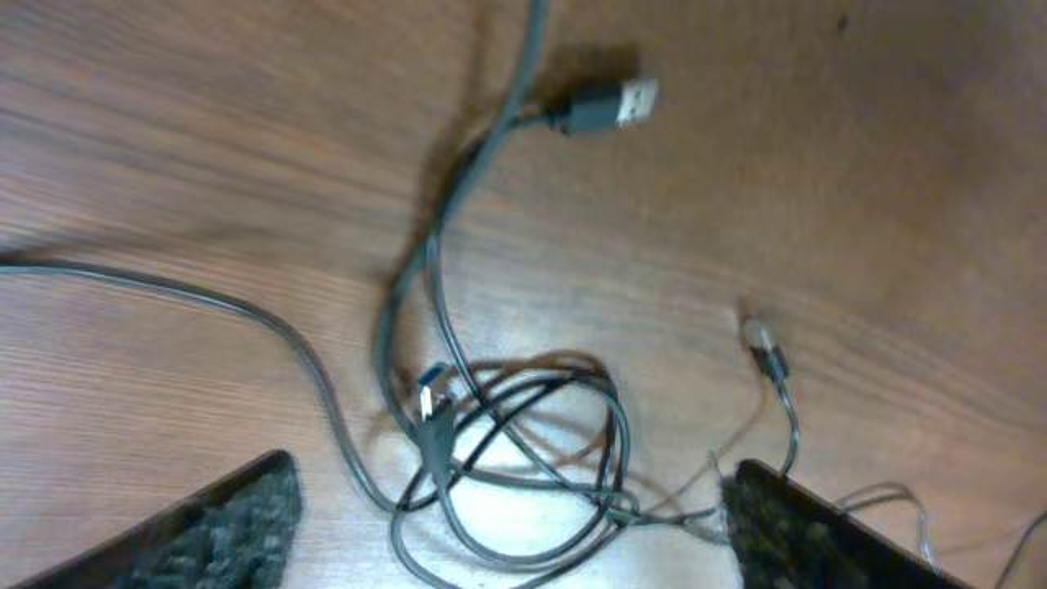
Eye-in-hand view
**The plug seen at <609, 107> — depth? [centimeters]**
About 15.7 centimeters.

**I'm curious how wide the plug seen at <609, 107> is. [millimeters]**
About 12 millimeters.

